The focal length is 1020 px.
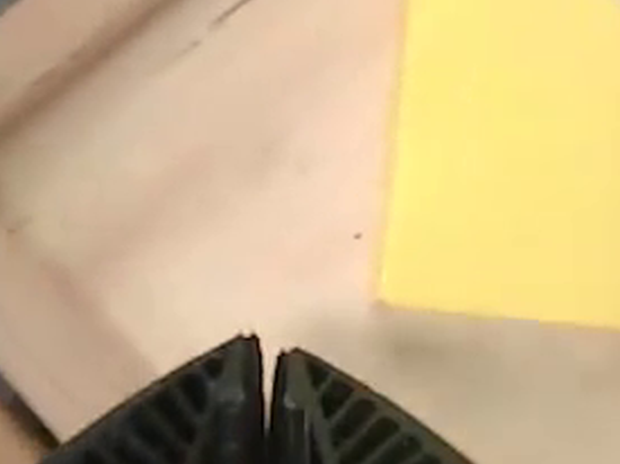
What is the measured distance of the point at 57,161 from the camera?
0.144 meters

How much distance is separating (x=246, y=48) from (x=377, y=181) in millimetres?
27

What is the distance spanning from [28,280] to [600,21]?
0.289ft

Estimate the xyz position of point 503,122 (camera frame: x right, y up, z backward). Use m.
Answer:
(0.028, 0.016, -0.146)

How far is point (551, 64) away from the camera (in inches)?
5.74

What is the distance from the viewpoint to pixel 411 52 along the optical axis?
0.476 feet

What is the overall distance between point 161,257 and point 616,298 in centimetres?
6.5

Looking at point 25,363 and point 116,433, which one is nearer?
point 116,433

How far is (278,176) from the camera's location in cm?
14.6

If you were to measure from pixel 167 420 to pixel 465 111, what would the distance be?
0.205 ft

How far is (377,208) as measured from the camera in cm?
14.7

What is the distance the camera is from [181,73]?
145 millimetres

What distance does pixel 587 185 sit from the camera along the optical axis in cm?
14.6

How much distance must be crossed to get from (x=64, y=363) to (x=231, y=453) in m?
0.036

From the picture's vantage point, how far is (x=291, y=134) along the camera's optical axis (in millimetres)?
146

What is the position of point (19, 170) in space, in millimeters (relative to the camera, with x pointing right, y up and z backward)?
(-41, 9, -143)

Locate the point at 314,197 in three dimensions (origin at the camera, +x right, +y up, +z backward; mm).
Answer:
(1, 5, -146)

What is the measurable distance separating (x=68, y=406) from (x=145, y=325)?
0.015 metres

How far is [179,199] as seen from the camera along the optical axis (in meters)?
0.145

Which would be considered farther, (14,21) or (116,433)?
(14,21)
